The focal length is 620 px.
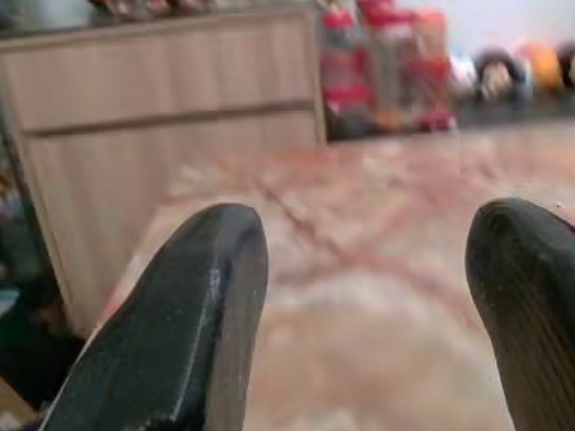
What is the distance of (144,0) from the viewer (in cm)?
111.7

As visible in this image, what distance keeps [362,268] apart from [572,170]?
0.326 meters

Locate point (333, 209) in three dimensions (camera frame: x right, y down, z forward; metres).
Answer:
(0.049, -0.007, 0.659)

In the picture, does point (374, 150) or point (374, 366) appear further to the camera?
point (374, 150)

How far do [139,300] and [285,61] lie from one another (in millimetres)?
1062

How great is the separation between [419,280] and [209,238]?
1.432 feet

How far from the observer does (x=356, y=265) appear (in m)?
0.538

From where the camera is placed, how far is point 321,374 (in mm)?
411

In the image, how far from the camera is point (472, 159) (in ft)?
2.493

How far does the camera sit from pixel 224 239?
85 mm

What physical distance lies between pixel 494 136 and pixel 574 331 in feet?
2.687

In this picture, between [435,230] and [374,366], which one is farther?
[435,230]

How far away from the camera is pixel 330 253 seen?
0.564 metres

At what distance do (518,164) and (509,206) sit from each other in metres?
0.682

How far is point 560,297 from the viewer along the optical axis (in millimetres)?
71

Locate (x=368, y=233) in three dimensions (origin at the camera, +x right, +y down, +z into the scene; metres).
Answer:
(0.077, 0.017, 0.592)

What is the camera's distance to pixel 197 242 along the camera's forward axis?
0.275 feet

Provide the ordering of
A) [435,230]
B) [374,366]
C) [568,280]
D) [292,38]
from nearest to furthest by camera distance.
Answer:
[568,280]
[374,366]
[435,230]
[292,38]

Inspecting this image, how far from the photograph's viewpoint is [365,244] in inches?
22.54

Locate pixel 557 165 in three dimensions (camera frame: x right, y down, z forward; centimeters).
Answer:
(32.1, -5.9, 71.8)

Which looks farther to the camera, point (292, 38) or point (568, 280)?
point (292, 38)

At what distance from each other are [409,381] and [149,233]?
351mm

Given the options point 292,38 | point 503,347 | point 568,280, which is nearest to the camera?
point 568,280
